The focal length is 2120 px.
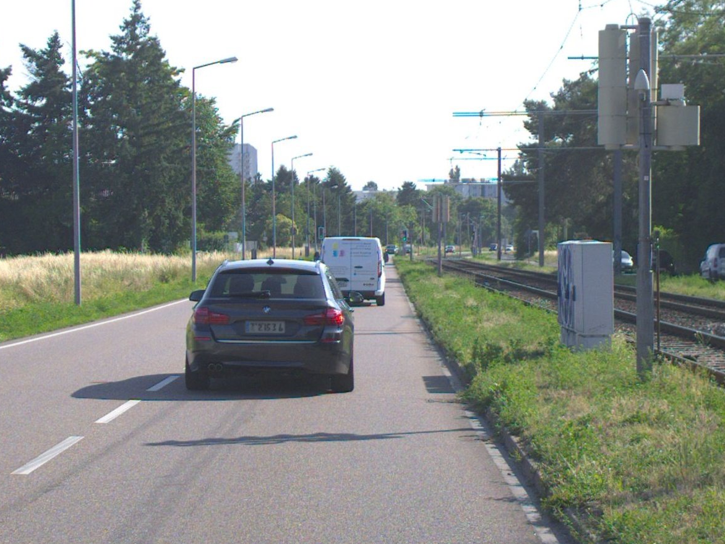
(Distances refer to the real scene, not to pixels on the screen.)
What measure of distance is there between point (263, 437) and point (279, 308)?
13.1 ft

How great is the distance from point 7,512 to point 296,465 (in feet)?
11.2

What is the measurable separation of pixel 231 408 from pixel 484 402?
2776 millimetres

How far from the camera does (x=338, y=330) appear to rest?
21.9m

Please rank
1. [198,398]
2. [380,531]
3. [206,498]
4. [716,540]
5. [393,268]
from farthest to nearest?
[393,268] → [198,398] → [206,498] → [380,531] → [716,540]

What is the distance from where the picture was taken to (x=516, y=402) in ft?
65.0

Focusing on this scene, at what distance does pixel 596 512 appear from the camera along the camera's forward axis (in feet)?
39.2

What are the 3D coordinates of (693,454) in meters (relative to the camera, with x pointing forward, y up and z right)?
(13.51, -1.15, 2.09)

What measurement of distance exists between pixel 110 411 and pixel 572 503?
362 inches

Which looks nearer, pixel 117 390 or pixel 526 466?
pixel 526 466

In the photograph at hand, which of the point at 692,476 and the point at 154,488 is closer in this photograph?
the point at 692,476

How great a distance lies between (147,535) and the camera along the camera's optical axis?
38.8ft

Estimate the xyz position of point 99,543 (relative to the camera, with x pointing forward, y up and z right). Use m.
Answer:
(11.39, -1.45, -1.42)

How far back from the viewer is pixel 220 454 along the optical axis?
53.7 feet

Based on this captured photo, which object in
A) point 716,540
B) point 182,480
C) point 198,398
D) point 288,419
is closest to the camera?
point 716,540

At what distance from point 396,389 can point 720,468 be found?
12.3 m

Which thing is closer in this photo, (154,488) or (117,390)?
(154,488)

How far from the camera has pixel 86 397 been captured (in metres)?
22.6

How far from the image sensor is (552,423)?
55.6 ft

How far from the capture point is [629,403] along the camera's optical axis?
18.0m

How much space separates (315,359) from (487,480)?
7247mm

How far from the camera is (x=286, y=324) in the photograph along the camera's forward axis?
21.9 m

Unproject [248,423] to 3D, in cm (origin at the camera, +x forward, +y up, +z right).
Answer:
(1946, -138, -104)
